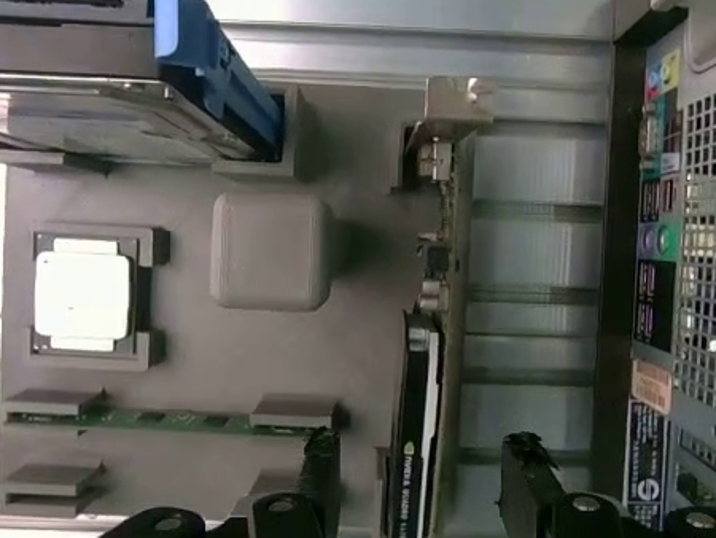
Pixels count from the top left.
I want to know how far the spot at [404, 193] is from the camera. approximately 29.2 centimeters
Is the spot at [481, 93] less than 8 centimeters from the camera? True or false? false
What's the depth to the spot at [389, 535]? approximately 23.2 centimeters
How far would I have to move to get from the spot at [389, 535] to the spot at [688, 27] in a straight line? approximately 22.6 centimeters
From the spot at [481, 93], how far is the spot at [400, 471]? approximately 13.4 centimeters
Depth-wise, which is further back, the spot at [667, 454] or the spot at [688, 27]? the spot at [667, 454]
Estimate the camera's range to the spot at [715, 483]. approximately 22.1 centimeters
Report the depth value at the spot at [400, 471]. approximately 22.4 centimeters
